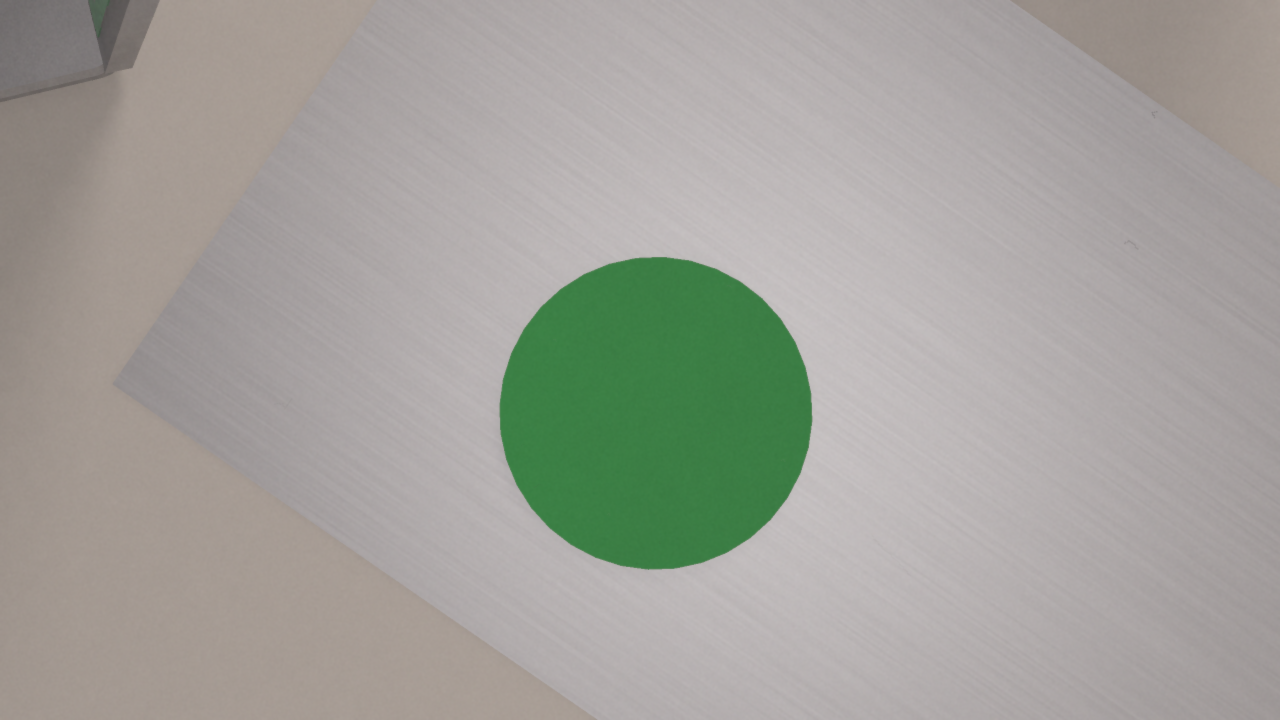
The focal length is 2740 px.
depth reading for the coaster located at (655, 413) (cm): 79
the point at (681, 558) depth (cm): 79
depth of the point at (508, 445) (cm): 79
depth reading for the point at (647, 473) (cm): 79
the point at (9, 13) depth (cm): 78
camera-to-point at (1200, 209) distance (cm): 79
